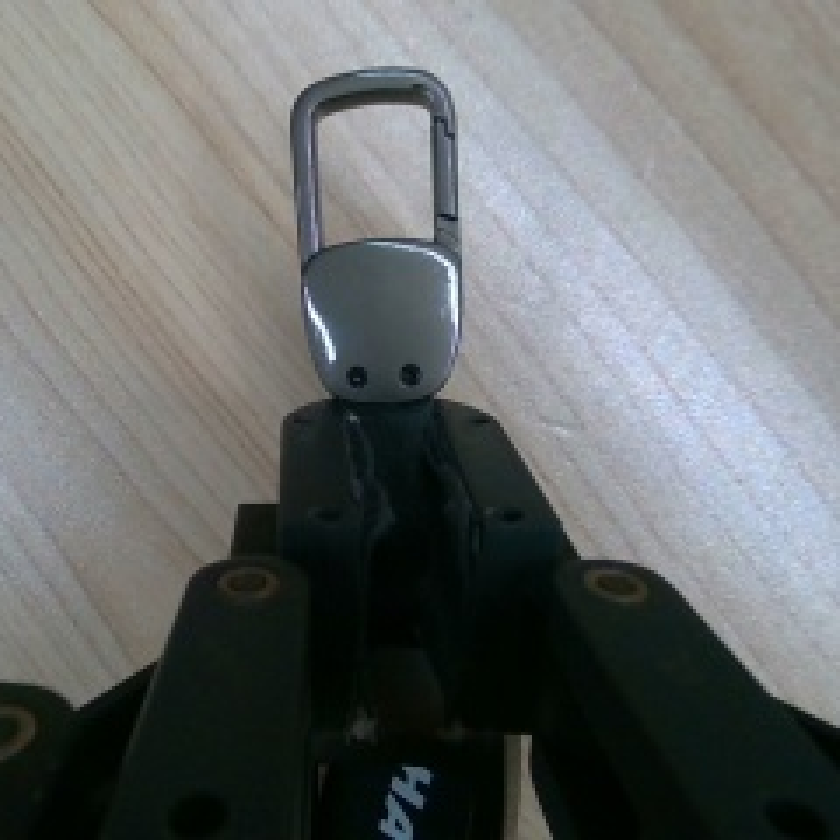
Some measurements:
Could you tell me the width of the metal carabiner clip at (379,285)? Roughly is fine.

About 17 millimetres

Estimate how far from the lens the metal carabiner clip at (379,285) is. Roughly is fine.

About 80 millimetres

Figure out the length of the metal carabiner clip at (379,285). Roughly is fine.

About 35 millimetres

